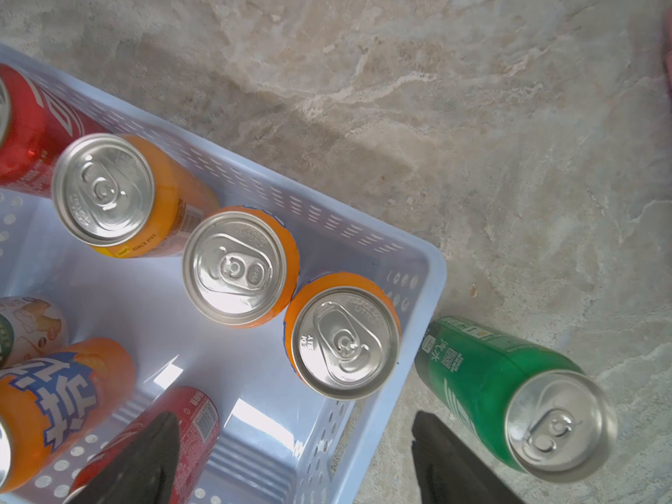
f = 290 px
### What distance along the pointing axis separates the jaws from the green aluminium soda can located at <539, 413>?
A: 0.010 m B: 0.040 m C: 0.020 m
B: 0.040 m

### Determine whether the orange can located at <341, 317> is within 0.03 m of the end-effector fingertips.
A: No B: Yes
A: No

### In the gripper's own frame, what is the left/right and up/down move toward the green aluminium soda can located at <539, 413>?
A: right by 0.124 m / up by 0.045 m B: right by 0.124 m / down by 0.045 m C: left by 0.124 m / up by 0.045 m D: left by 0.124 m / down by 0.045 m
B: right by 0.124 m / down by 0.045 m

